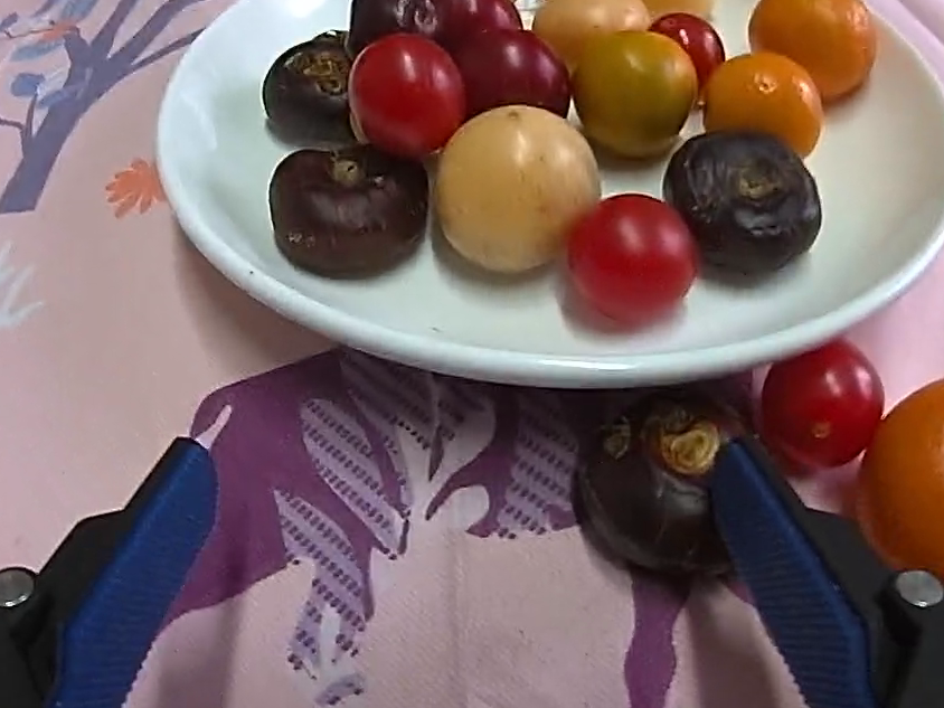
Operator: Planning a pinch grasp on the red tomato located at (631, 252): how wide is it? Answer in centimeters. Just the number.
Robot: 2.8
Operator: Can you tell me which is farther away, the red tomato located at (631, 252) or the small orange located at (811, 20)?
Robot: small orange
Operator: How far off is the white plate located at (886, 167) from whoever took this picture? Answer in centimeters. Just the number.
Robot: 18.3
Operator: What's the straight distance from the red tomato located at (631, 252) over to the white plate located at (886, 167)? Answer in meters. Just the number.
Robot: 0.107
